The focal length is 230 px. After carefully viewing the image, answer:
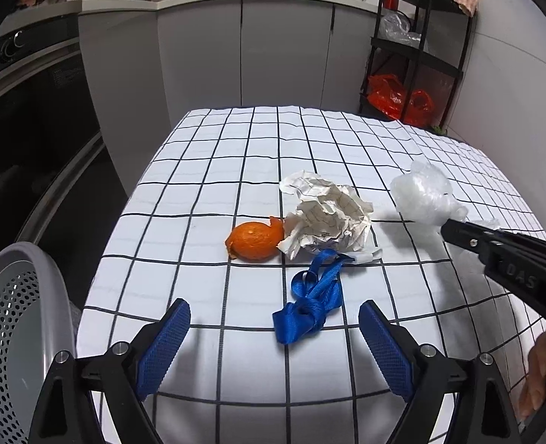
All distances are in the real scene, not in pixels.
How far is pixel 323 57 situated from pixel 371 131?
0.692 meters

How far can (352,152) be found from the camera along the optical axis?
279 mm

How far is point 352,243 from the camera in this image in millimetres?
155

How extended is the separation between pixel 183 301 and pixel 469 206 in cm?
33.6

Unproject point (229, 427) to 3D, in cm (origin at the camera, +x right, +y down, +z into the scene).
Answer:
(-2.4, 11.0, 8.7)

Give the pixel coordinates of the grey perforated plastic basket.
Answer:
(14, 349)

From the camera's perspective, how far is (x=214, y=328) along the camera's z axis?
12.8cm

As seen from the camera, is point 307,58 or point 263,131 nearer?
point 263,131

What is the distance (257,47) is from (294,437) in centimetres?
105.4

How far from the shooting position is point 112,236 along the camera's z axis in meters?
0.170

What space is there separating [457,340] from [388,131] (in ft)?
1.125

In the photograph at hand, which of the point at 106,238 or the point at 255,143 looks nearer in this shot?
the point at 255,143

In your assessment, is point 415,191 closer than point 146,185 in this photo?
Yes

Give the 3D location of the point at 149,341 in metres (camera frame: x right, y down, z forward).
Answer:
(-0.047, 0.044, 0.071)

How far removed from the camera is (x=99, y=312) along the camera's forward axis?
12.3 cm

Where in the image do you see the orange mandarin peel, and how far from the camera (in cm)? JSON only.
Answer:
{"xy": [254, 241], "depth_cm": 15.3}

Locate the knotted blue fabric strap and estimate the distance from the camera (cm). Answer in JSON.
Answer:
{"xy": [311, 299], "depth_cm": 12.6}

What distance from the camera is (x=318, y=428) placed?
8.8 cm

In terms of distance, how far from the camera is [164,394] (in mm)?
95

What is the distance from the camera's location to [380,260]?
0.168 metres
